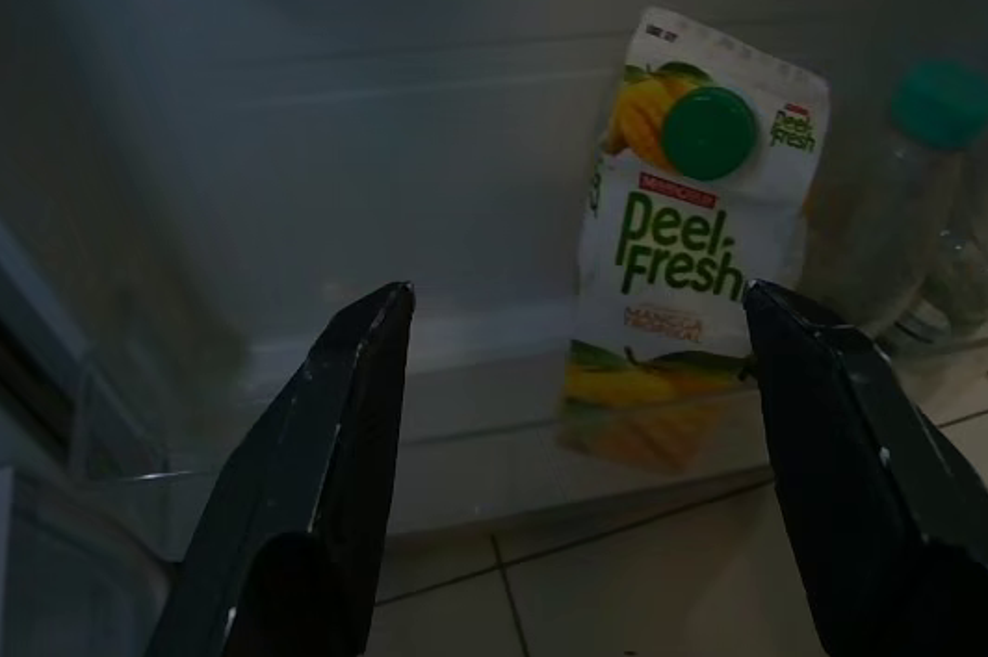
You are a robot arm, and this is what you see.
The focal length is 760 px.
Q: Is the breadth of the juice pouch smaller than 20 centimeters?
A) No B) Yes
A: B) Yes
